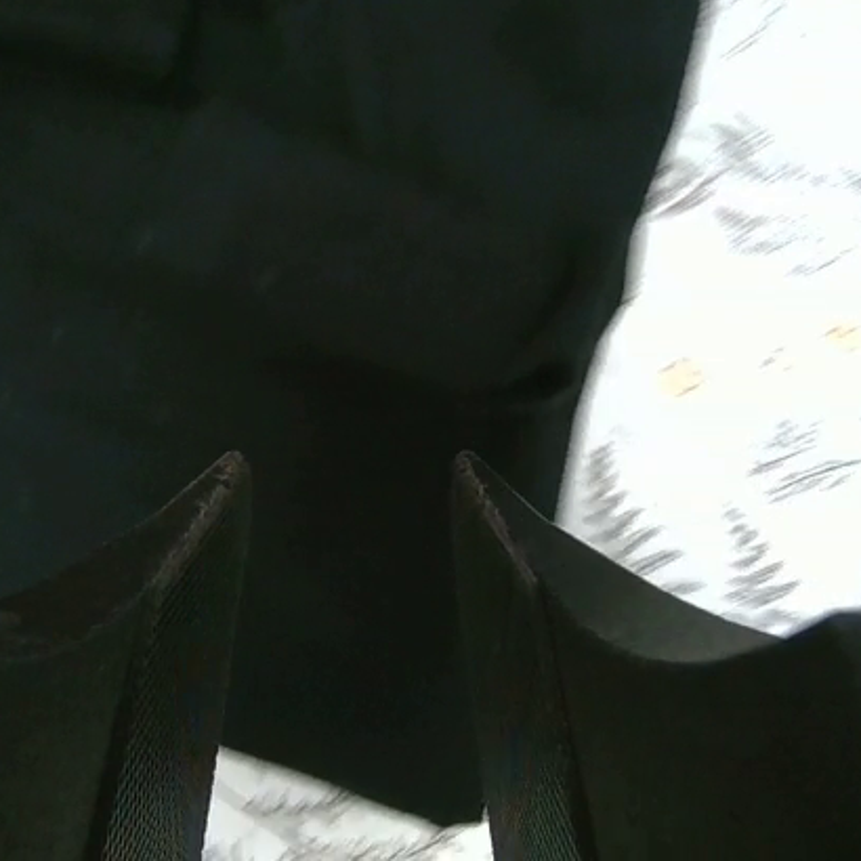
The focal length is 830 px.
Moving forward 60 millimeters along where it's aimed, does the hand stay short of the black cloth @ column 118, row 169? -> yes
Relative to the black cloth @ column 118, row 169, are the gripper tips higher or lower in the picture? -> lower
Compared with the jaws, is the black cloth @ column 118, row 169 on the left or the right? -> left
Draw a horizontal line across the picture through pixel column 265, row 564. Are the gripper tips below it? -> no
